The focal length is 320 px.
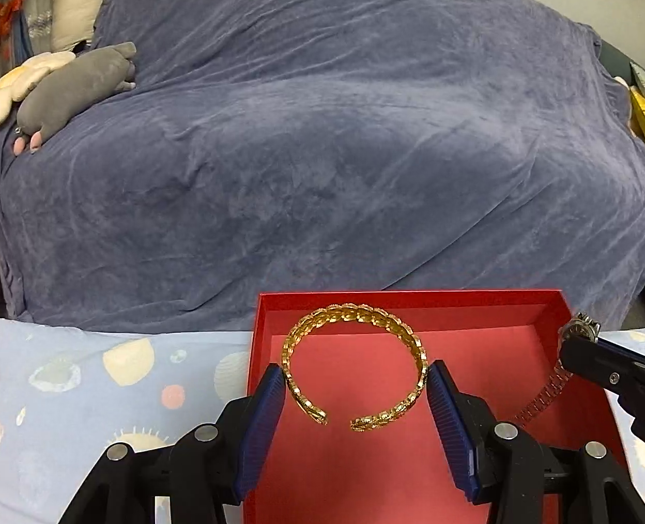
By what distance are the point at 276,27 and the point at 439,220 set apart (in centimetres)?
70.8

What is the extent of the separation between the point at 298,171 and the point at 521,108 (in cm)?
67.0

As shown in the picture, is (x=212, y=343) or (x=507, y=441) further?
(x=212, y=343)

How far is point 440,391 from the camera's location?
0.10m

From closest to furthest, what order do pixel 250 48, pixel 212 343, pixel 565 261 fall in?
1. pixel 212 343
2. pixel 565 261
3. pixel 250 48

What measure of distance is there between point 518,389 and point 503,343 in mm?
43

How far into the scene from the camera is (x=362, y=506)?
0.15 meters

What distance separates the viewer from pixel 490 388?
0.20 m

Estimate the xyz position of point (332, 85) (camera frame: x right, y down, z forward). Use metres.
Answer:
(0.013, -0.421, 0.681)

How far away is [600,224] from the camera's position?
1.928 ft

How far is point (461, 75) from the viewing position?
0.76 meters

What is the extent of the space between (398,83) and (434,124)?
0.802 feet

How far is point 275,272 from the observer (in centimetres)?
67.2

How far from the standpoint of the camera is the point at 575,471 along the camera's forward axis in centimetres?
4.9

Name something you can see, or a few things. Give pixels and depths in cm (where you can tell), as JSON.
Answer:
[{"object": "gold open cuff bracelet", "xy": [356, 326]}, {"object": "red box", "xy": [408, 300], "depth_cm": 21.6}, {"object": "watch", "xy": [581, 327], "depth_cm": 12.3}, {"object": "blue-grey cover", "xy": [330, 124], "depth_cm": 55.8}]

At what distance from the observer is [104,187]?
569 mm

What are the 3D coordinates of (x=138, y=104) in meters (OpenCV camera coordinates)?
(-0.472, -0.403, 0.643)
